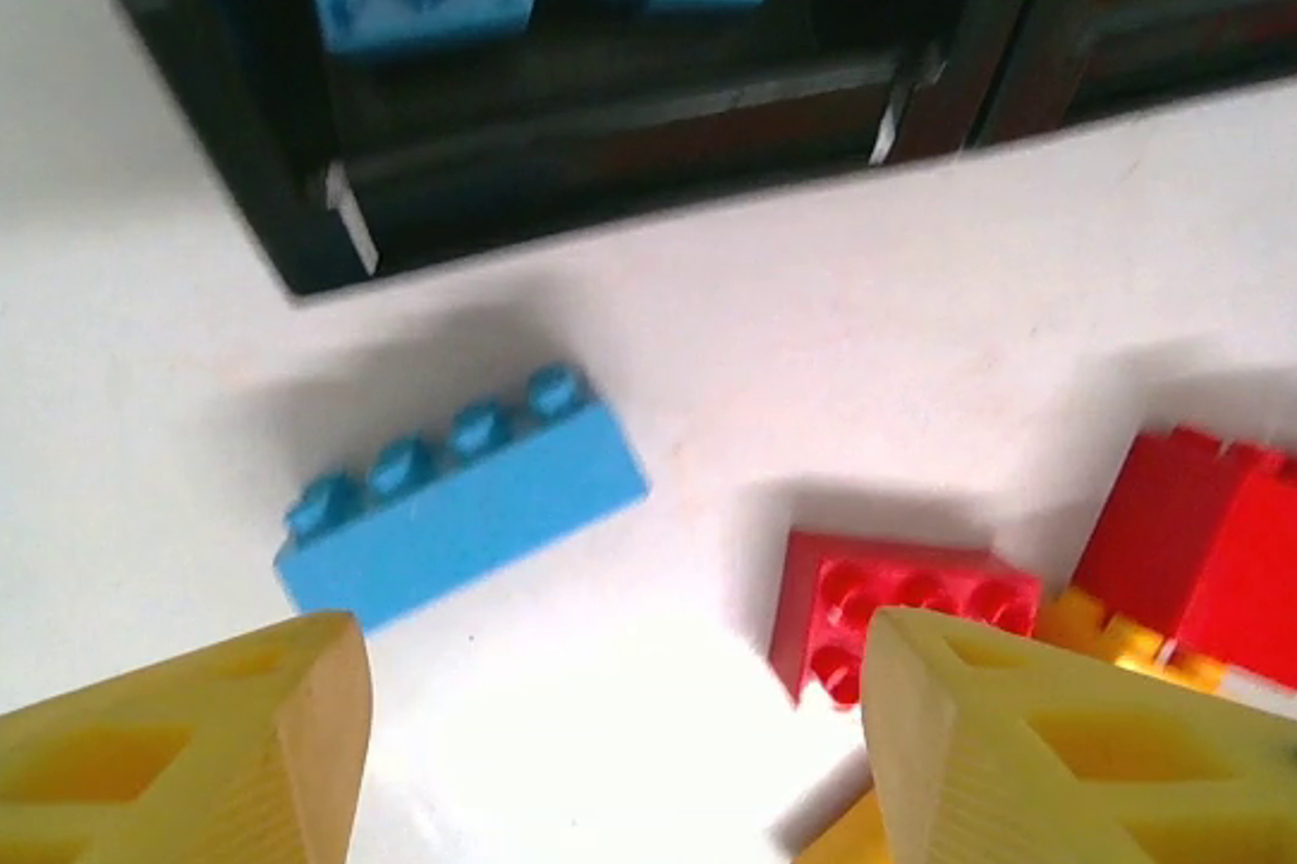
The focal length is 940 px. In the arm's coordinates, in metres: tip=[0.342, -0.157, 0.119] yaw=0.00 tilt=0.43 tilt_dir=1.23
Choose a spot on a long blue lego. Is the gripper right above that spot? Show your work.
Long blue lego: pixel (460, 499)
Spot straight below the gripper: (554, 493)
Gap right in the picture: about -0.016 m
Gap up in the picture: about -0.001 m
Picture right, in the arm's axes = (cos(yaw), sin(yaw)) = (cos(0.00), sin(0.00)) = (1.000, 0.000)
Picture up, in the arm's axes = (-sin(yaw), cos(yaw)) = (0.000, 1.000)
Move = gap right * picture right + gap up * picture up = -0.016 * (1.000, 0.000) + (-0.001) * (0.000, 1.000) = (-0.016, -0.001) m
New position = tip + move = (0.342, -0.157) + (-0.016, -0.001) = (0.326, -0.158) m
Length of the move = sqrt((-0.016)^2 + (-0.001)^2) = 0.016 m
Lined up (within 0.02 m)? 0.016 < 0.02, so yes
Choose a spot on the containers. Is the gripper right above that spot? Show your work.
Containers: pixel (623, 144)
Spot straight below the gripper: (554, 493)
Gap right in the picture: about 0.011 m
Gap up in the picture: about 0.058 m
Picture right, in the arm's axes = (cos(yaw), sin(yaw)) = (cos(0.00), sin(0.00)) = (1.000, 0.000)
Picture up, in the arm's axes = (-sin(yaw), cos(yaw)) = (0.000, 1.000)
Move = gap right * picture right + gap up * picture up = 0.011 * (1.000, 0.000) + 0.058 * (0.000, 1.000) = (0.011, 0.058) m
New position = tip + move = (0.342, -0.157) + (0.011, 0.058) = (0.353, -0.099) m
Length of the move = sqrt(0.011^2 + 0.058^2) = 0.059 m
Lined up (within 0.02 m)? 0.059 >= 0.02, so no
